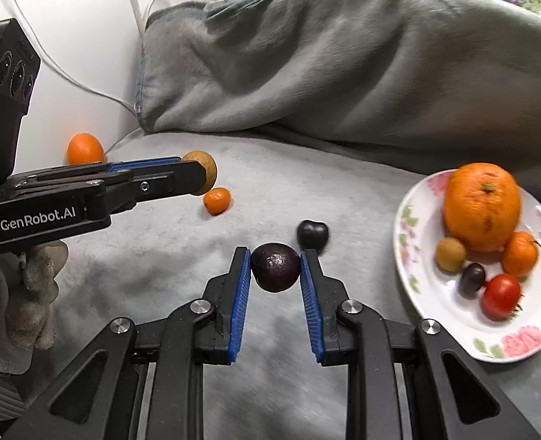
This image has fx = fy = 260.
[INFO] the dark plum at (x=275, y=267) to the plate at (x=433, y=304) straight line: 11 cm.
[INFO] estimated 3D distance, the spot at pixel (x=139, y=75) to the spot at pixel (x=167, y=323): 43 cm.
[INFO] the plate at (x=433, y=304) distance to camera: 14 cm.
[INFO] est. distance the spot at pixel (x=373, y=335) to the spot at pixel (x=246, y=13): 29 cm.
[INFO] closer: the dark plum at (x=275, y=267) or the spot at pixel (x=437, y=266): The dark plum at (x=275, y=267).
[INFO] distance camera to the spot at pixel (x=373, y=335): 7 cm.
